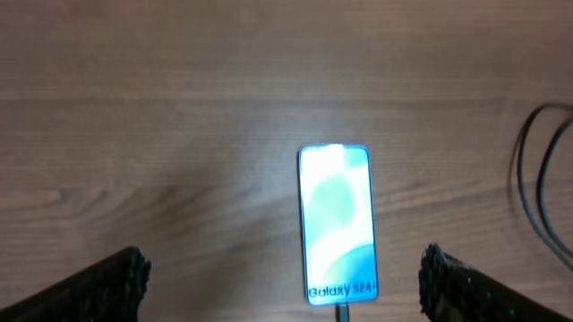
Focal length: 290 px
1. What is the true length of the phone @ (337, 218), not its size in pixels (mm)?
It's 160 mm long.
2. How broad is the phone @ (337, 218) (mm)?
Somewhere near 74 mm.
